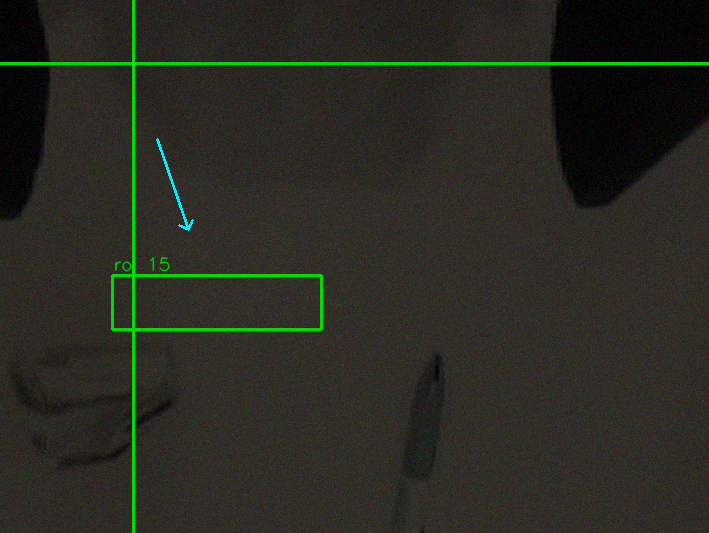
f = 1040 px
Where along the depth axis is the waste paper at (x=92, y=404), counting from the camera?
About 14.8 inches
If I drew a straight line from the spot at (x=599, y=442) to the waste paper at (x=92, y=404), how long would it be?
About 7.8 inches
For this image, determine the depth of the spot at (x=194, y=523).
About 16.4 inches
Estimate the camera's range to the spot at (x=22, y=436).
About 15.3 inches
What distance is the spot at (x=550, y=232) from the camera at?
About 14.5 inches
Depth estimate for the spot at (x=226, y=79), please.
About 13.2 inches
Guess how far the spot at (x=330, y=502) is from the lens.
About 16.4 inches
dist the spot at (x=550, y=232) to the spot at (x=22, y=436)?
About 8.3 inches
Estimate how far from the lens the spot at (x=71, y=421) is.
About 14.8 inches
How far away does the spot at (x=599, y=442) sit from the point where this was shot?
About 16.3 inches
